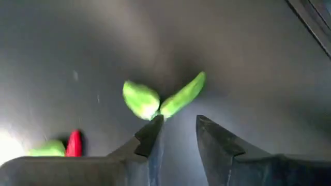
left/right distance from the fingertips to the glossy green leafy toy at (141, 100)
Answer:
Left: 32mm.
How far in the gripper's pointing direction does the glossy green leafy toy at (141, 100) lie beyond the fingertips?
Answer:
About 44mm.
